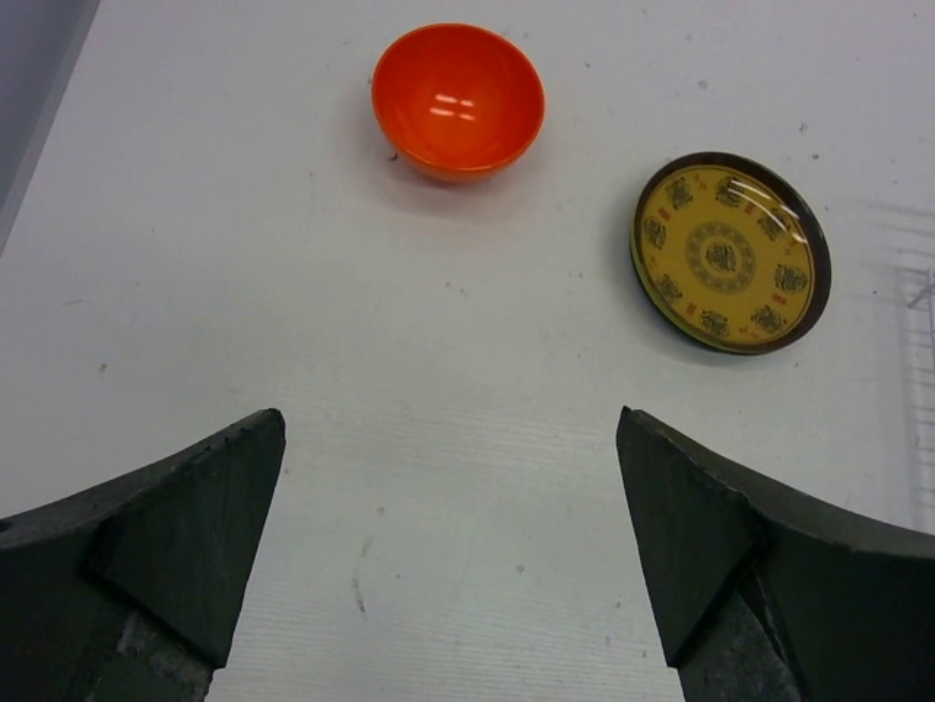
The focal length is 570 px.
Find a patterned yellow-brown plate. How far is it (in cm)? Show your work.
Location: (732, 259)
Edge pixels: (654, 177), (807, 330)
Span in pixels = √((807 − 654)² + (330 − 177)²) = 216 px
True span ≈ 15.0 cm
Distance from the camera = focal length × true span ÷ span in pixels = 570 × 15.0 ÷ 216 = 39.6 cm
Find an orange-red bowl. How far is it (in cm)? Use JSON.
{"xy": [459, 95], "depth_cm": 39.8}
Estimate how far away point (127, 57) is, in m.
0.403
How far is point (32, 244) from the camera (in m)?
0.361
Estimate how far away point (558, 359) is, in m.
0.386
